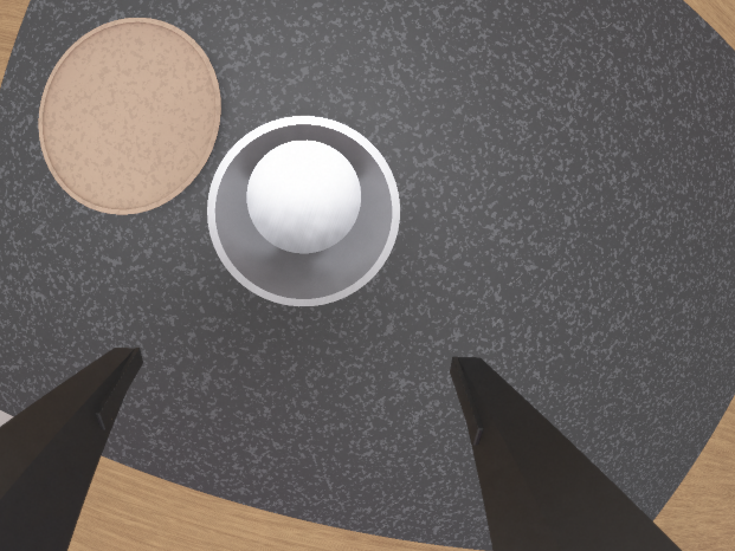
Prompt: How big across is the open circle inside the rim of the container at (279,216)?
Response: 99 millimeters

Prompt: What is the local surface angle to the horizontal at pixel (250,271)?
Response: 89 deg

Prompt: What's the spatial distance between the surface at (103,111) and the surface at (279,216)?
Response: 170 millimeters

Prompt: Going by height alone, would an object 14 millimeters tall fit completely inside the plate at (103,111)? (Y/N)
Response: N

